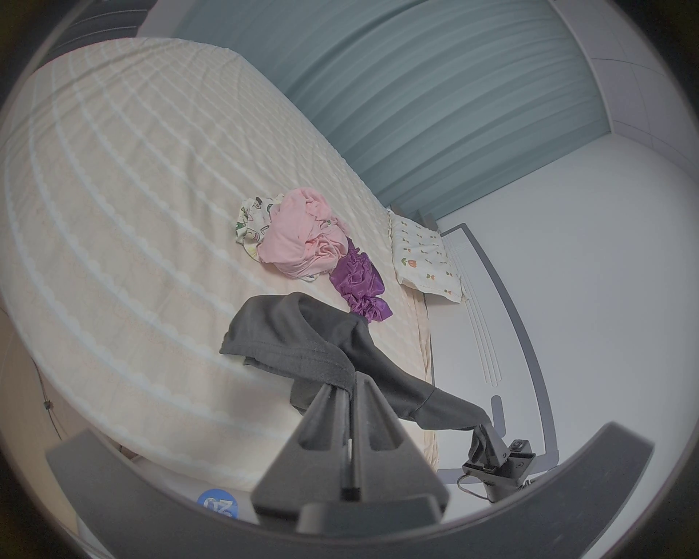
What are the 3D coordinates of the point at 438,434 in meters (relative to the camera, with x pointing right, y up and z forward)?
(0.346, -0.598, 0.557)

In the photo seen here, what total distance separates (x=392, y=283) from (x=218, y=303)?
683mm

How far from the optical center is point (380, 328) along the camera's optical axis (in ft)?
1.995

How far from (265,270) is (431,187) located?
1.585 metres

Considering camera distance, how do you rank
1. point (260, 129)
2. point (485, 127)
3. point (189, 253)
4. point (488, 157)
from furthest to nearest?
point (488, 157) > point (485, 127) > point (260, 129) > point (189, 253)

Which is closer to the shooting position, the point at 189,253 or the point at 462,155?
the point at 189,253

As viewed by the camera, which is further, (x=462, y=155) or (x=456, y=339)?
(x=462, y=155)

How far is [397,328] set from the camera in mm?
700

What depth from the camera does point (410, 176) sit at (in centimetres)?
139.4

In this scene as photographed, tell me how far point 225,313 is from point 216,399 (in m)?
0.130

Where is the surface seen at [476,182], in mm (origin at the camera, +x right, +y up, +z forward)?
(1092, 821, 1308)

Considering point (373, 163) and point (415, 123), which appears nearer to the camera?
point (415, 123)

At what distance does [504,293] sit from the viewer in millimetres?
750

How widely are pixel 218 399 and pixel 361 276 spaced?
422 millimetres

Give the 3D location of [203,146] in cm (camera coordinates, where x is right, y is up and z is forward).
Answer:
(-34.4, 31.6, 31.9)

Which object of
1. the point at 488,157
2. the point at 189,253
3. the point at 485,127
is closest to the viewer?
the point at 189,253

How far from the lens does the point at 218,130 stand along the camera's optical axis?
369 mm

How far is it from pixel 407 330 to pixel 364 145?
1.358m

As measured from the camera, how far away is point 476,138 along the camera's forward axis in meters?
1.054

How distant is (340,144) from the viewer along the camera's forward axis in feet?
4.219

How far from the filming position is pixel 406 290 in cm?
93.3

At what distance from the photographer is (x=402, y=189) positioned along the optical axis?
149.1cm

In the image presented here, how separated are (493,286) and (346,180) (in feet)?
3.097
